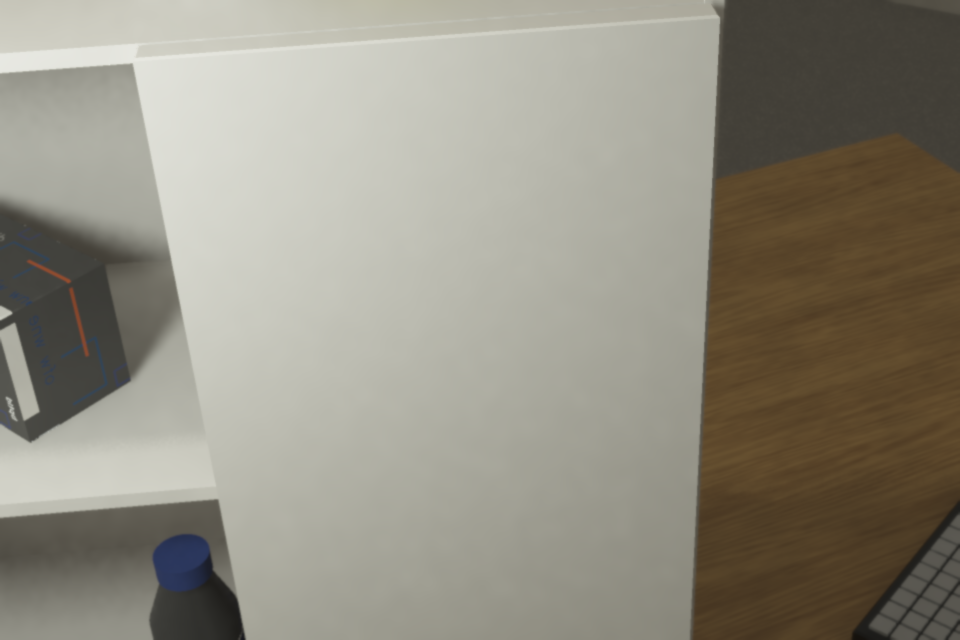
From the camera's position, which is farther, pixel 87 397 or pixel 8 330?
pixel 87 397

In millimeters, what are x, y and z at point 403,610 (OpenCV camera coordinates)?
(-38, 144, 711)

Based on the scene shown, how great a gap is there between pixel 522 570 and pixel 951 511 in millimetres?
708

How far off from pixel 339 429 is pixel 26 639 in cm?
37.7

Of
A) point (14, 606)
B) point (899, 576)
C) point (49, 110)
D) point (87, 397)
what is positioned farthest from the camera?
point (899, 576)

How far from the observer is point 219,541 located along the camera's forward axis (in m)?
0.97

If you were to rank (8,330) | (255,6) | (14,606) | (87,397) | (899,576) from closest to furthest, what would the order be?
(255,6)
(8,330)
(87,397)
(14,606)
(899,576)

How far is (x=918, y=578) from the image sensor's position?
1.22 meters

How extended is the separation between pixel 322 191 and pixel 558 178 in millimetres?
96

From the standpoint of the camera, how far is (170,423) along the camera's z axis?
2.361 feet

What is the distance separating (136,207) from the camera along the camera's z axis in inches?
32.77

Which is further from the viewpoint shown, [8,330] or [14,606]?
[14,606]

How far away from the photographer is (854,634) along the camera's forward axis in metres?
1.17

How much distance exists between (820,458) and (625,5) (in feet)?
2.93

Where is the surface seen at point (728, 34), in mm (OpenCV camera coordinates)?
(683, -785, 3941)

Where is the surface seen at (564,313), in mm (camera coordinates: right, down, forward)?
(37, -3, 620)

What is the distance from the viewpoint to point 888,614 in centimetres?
117.9

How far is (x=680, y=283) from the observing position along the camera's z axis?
2.020 feet

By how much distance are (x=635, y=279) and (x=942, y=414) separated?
0.90 m

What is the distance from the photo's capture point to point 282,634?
28.11 inches

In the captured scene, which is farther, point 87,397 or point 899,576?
point 899,576

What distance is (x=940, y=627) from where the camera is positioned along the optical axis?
1165mm

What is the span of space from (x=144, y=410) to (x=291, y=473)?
11.4cm
